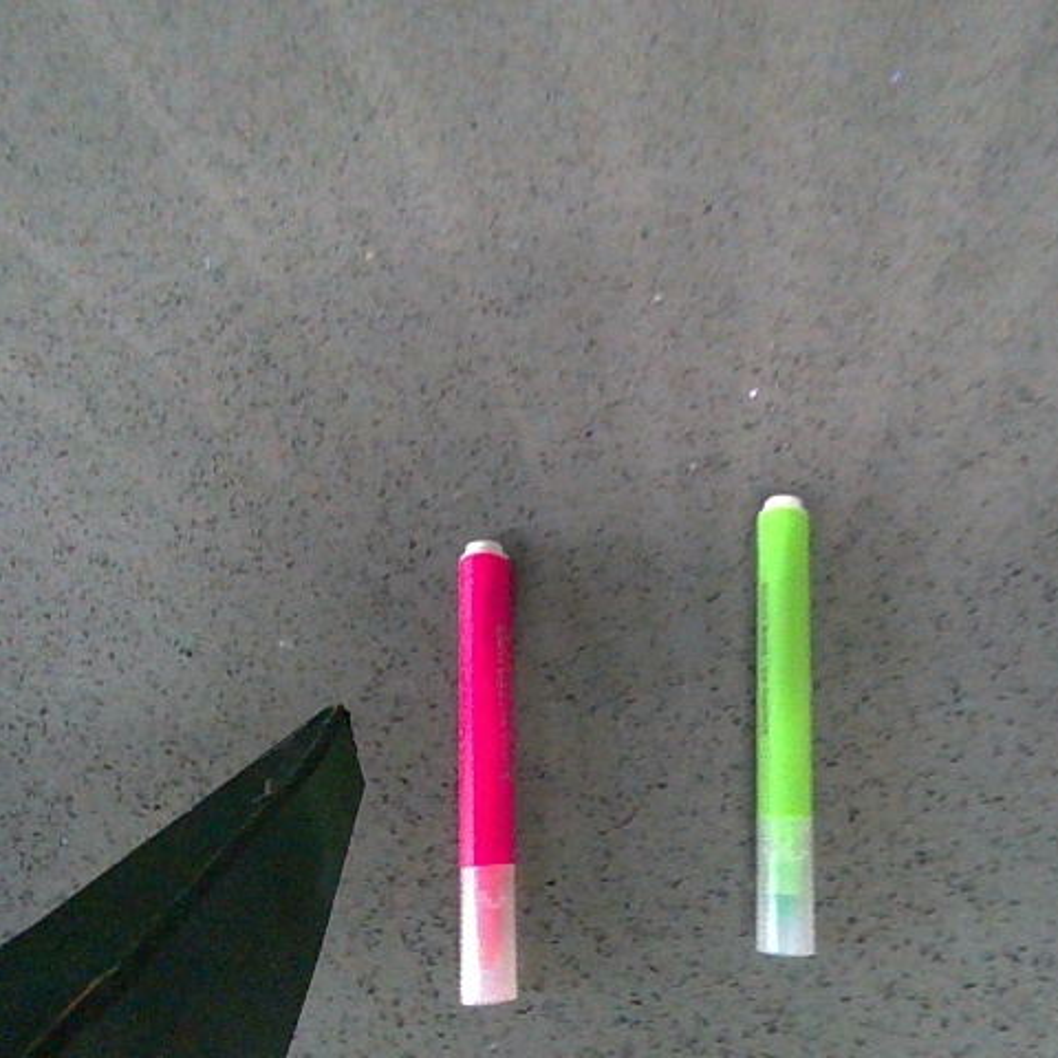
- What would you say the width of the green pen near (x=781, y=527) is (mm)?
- Something like 16 mm.
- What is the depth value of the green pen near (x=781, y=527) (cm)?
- It's 27.0 cm away.
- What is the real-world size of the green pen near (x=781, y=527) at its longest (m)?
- 0.130 m end to end.
